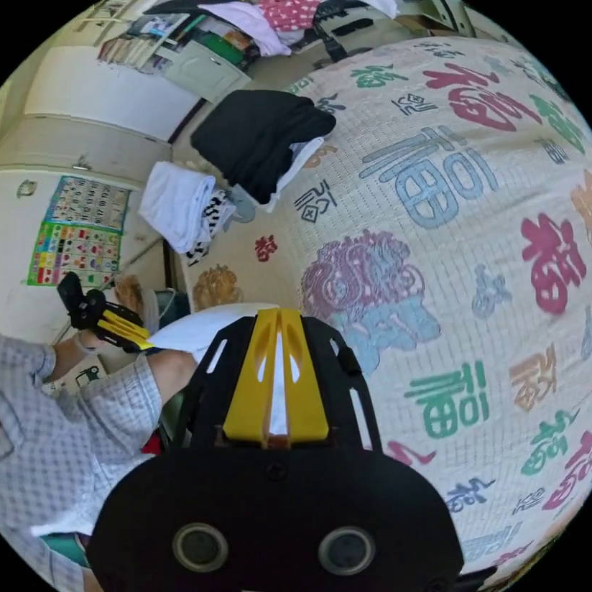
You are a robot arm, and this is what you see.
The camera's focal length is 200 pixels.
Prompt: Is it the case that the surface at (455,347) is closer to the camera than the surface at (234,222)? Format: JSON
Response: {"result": true}

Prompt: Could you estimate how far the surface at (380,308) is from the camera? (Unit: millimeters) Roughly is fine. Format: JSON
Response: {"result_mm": 218}

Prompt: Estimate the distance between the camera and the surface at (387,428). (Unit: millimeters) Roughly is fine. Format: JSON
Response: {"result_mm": 196}

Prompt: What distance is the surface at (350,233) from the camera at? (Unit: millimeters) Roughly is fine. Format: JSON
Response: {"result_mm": 238}

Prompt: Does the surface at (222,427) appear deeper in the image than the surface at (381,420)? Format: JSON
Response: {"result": false}

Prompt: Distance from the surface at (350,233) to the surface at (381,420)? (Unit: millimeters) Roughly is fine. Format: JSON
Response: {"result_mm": 230}

